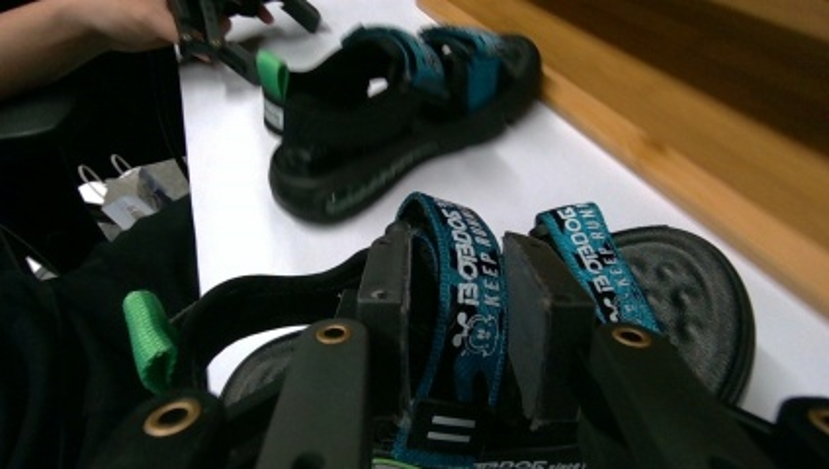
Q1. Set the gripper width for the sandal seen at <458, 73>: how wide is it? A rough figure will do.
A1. 8 cm

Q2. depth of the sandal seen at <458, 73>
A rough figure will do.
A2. 25 cm

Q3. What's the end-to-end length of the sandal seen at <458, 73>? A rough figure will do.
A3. 18 cm

